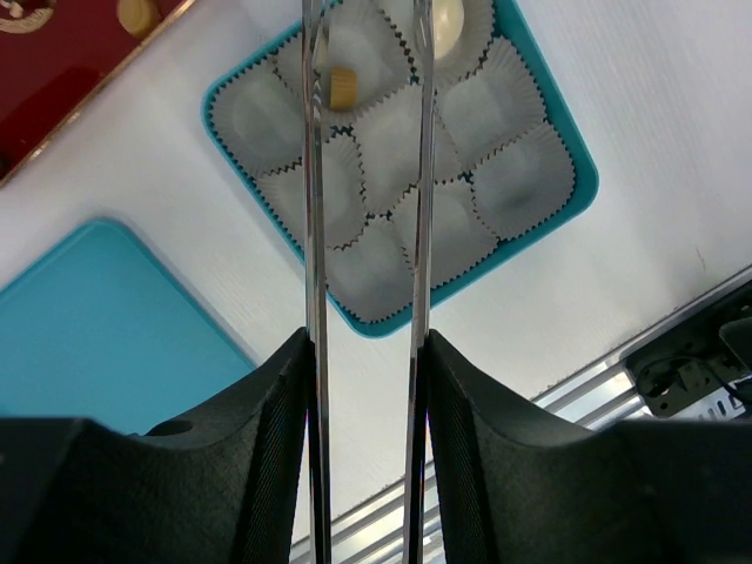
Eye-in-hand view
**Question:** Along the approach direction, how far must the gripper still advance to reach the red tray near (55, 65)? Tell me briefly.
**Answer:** 8.3 in in the pointing direction.

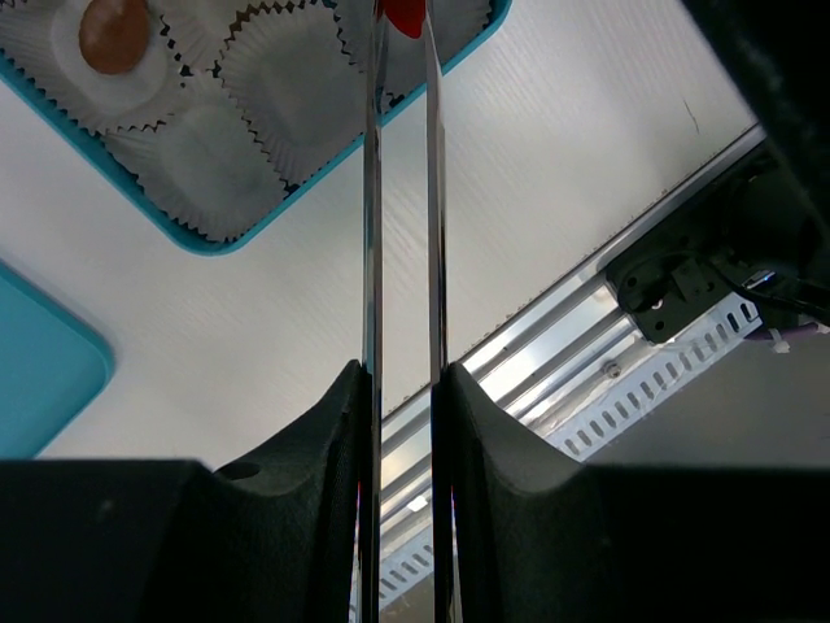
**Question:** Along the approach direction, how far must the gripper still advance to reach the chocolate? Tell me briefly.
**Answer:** 6.1 in in the pointing direction.

